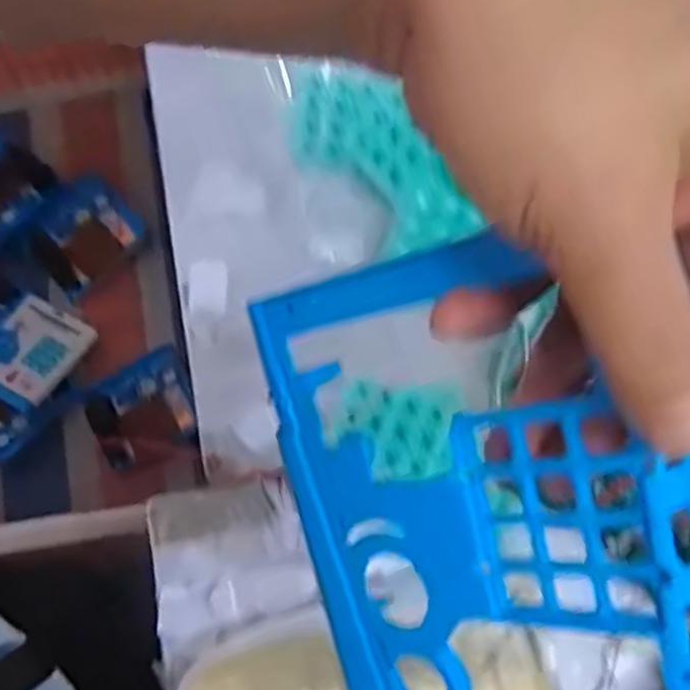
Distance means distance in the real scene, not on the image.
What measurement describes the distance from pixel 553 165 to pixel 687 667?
4.84 inches

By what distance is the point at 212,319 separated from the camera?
0.404m

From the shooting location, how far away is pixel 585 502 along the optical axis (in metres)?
0.179

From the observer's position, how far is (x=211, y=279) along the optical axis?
40.9cm

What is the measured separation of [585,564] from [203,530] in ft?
0.804

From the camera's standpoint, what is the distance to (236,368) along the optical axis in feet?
1.287

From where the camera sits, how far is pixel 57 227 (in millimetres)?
1173

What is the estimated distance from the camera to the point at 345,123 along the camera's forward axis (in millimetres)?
448

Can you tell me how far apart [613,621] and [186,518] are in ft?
0.844

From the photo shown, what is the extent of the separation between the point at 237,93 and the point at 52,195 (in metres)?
0.815

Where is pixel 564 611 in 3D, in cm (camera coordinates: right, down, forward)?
(6.0, 7.4, 18.7)

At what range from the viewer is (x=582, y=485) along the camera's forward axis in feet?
0.588

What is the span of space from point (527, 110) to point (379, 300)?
0.077 m

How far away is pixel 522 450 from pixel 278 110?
328 millimetres

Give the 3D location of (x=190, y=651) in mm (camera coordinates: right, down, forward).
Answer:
(-76, 151, 338)

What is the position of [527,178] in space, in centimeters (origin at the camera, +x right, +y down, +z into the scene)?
(3.4, -2.9, 14.3)

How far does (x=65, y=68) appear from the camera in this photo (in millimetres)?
1243

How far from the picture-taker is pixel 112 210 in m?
1.171
